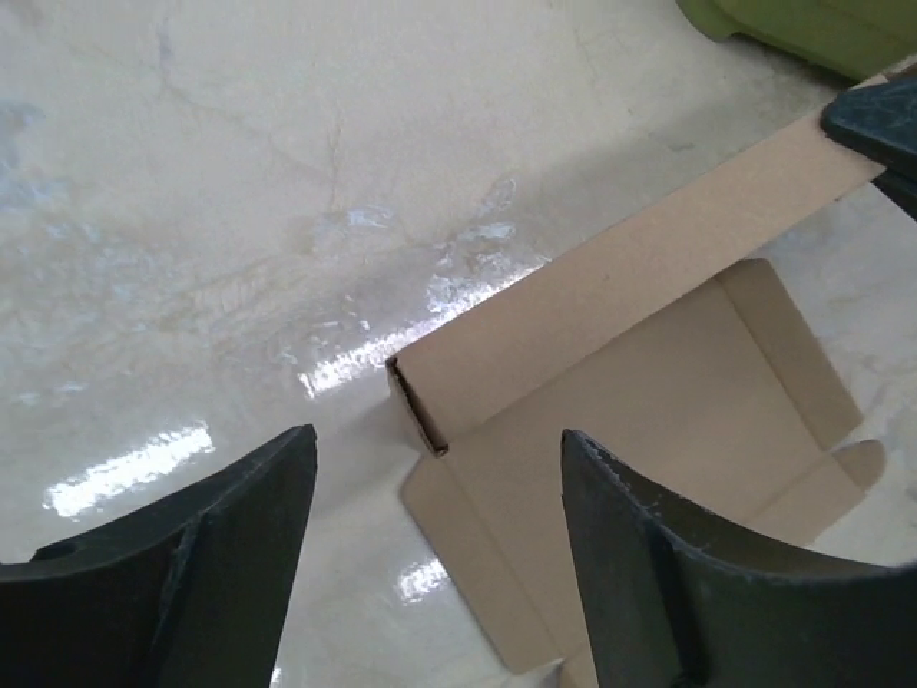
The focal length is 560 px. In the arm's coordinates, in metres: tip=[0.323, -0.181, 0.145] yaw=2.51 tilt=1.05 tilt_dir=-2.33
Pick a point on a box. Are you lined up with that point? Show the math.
Box: at (664, 344)
Where the gripper would land if it went straight down: (434, 441)
Offset right in the image: about 0.161 m
Offset up in the image: about 0.061 m
Image right, in the arm's axes = (cos(yaw), sin(yaw)) = (cos(2.51), sin(2.51)) = (-0.807, 0.590)
Image up, in the arm's axes = (-sin(yaw), cos(yaw)) = (-0.590, -0.807)
Move = offset right * image right + offset up * image up = 0.161 * (-0.807, 0.590) + 0.061 * (-0.590, -0.807) = (-0.166, 0.046) m
Goal = tip + move = (0.323, -0.181) + (-0.166, 0.046) = (0.157, -0.135) m
Length of the move = sqrt((-0.166)^2 + 0.046^2) = 0.172 m
Lined up (within 0.02 m)? 0.172 >= 0.02, so no
